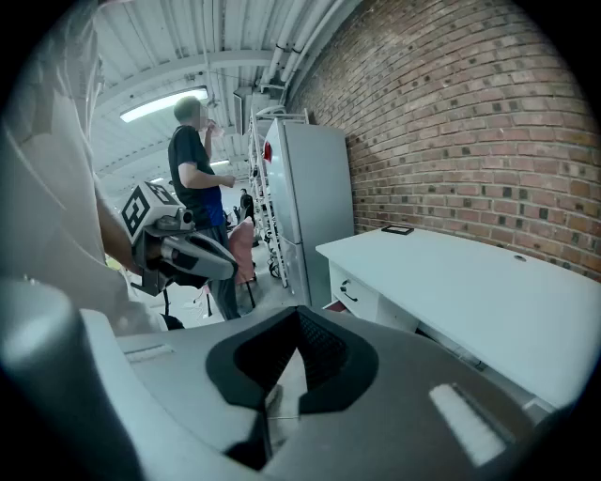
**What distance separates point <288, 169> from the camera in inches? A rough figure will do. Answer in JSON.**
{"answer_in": 34}

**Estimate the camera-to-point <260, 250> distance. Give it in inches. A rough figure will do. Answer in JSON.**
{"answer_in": 130}

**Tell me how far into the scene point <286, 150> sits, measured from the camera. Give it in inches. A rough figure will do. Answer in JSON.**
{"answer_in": 33}

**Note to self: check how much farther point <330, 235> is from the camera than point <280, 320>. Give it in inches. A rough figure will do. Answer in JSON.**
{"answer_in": 39}

